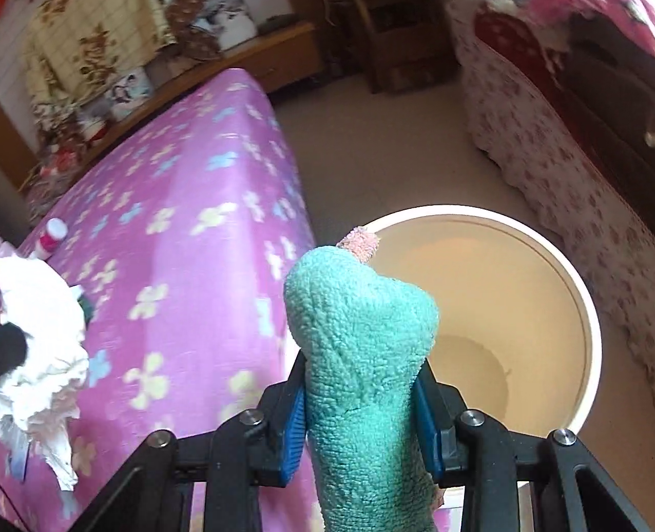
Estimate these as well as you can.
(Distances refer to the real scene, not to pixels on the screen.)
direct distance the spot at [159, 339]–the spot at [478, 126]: 86.2 cm.
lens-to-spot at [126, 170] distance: 48.2 cm.
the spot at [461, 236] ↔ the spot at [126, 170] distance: 56.3 cm.
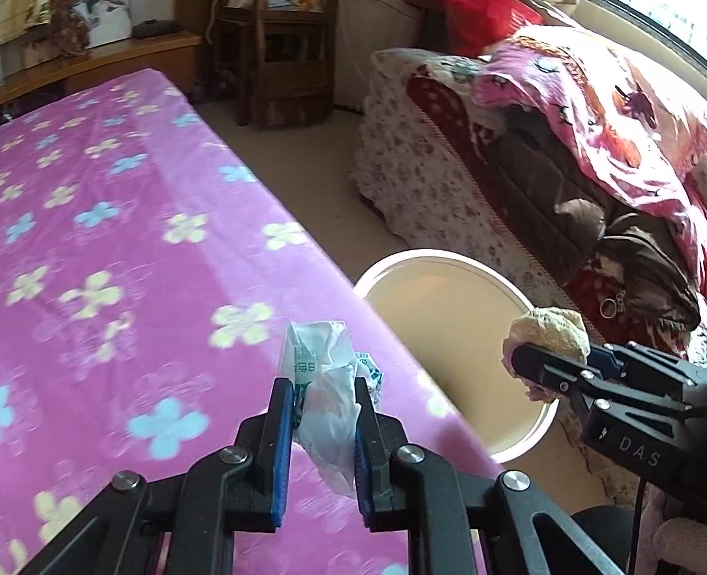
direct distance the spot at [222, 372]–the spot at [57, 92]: 139.8 cm.
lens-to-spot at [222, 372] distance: 18.9 cm.
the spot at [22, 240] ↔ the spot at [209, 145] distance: 22.8 cm.
